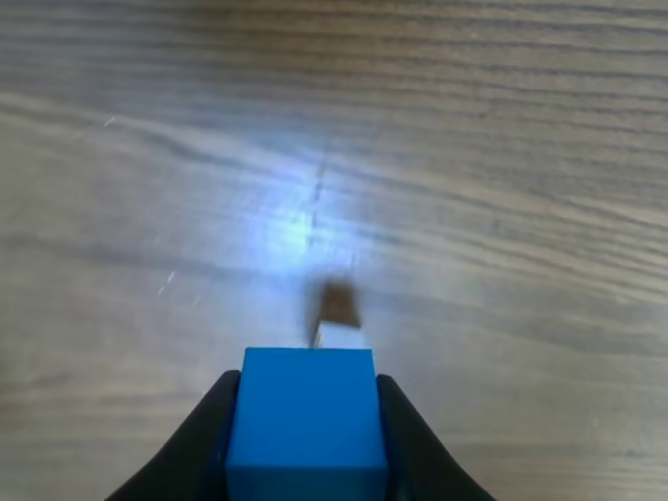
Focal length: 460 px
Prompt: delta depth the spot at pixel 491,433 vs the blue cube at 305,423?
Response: I'd say 9.2 inches.

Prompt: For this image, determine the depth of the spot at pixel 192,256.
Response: Approximately 9.8 inches.

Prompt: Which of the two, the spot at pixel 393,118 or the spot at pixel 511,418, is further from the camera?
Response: That would be the spot at pixel 511,418.

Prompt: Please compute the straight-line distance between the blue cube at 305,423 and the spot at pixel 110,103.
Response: 8.0 inches

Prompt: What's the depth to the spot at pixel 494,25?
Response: Roughly 8.6 inches from the viewpoint.

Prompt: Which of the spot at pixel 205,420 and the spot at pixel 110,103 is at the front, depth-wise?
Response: The spot at pixel 205,420 is nearer the lens.

